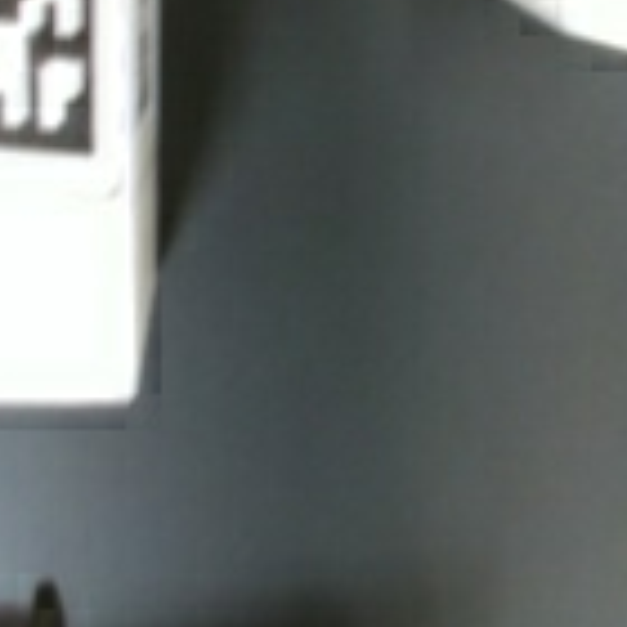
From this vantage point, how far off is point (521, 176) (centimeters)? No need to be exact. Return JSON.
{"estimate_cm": 14}
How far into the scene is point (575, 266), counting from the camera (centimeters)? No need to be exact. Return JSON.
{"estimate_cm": 15}
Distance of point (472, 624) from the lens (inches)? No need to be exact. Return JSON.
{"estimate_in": 6}
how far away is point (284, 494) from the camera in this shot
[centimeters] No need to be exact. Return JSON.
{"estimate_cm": 15}
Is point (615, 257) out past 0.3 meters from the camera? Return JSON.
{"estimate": false}
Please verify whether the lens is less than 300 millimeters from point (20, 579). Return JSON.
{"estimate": true}
